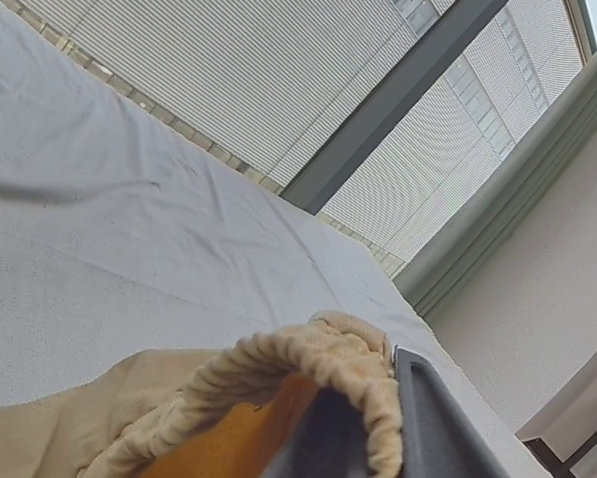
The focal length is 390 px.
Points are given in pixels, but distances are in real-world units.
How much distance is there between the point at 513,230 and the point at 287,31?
1.570 meters

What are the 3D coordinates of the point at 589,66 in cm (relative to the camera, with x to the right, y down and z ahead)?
(148.7, -84.0, 152.4)

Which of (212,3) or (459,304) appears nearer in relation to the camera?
(212,3)

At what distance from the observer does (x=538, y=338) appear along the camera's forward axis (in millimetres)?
1698

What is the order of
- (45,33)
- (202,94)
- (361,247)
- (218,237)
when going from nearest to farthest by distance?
(218,237) < (45,33) < (202,94) < (361,247)

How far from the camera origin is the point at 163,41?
1.066 metres

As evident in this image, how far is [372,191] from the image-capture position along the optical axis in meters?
1.618

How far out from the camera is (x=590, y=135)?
1.759 metres

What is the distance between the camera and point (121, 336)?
430mm

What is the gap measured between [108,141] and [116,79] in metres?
0.490

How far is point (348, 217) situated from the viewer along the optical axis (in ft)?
5.450

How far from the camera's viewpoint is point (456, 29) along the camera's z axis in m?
1.248

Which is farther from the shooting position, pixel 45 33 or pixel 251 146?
pixel 251 146

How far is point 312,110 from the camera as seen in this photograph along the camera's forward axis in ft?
4.590

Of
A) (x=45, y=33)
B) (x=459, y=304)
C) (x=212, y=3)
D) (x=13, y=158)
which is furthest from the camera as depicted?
(x=459, y=304)

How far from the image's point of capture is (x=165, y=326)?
1.634 ft

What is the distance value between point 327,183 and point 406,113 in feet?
1.317

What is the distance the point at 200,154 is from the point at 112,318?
0.713m

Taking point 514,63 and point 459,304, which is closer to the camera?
point 514,63

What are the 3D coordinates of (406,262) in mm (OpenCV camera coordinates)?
(545, 127, 1963)

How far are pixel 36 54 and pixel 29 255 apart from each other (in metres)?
0.568

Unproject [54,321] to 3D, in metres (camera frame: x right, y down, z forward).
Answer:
(-0.246, 0.090, 0.376)

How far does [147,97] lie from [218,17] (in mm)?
332
